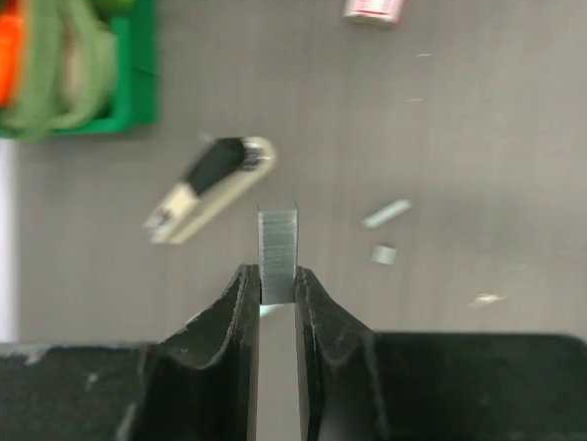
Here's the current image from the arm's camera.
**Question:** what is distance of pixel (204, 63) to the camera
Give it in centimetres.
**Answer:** 39.3cm.

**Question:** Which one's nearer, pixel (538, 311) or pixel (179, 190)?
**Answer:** Pixel (538, 311).

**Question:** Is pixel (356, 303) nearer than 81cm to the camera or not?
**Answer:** Yep.

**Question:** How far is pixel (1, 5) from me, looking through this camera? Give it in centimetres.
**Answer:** 35.9cm.

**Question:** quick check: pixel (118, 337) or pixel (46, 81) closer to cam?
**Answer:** Pixel (46, 81).

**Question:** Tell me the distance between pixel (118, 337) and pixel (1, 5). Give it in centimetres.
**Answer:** 36.9cm.

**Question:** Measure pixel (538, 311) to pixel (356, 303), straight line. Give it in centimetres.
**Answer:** 14.0cm.

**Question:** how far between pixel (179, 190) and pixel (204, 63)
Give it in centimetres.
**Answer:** 13.5cm.

